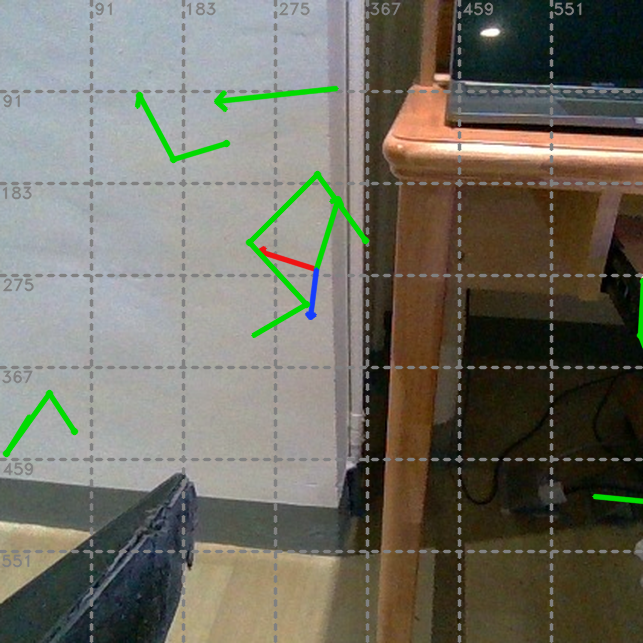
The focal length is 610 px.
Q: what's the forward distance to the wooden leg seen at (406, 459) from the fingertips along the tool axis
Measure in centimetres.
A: about 34.6 centimeters
